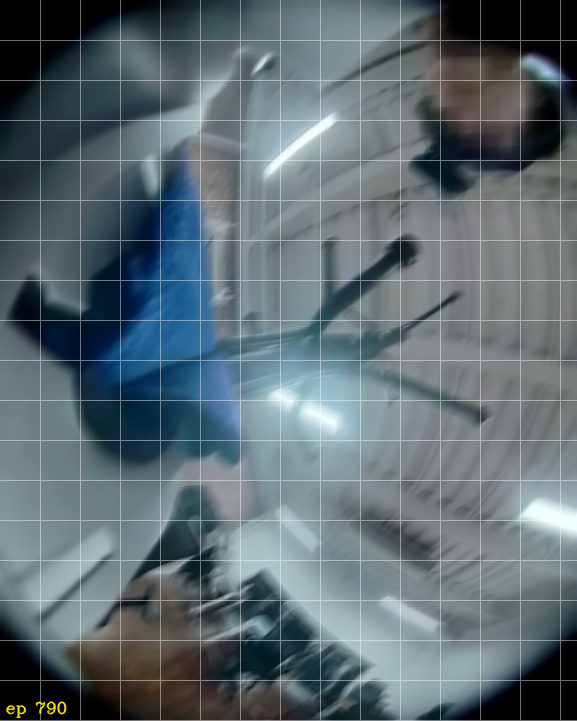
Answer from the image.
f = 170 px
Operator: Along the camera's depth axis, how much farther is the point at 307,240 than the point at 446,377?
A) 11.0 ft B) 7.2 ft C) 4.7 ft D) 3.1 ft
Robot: D
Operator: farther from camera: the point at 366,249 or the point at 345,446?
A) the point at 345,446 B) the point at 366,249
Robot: A
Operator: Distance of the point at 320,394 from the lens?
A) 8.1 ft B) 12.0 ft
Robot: A
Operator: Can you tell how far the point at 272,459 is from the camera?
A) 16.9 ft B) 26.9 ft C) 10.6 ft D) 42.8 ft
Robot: C
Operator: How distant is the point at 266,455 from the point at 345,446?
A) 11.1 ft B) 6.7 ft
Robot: B
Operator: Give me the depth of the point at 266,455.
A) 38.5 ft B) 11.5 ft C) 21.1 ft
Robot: B
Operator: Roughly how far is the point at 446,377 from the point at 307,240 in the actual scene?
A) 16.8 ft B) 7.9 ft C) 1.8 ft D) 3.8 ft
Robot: B
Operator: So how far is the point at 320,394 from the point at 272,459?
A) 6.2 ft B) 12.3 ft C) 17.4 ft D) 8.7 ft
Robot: A
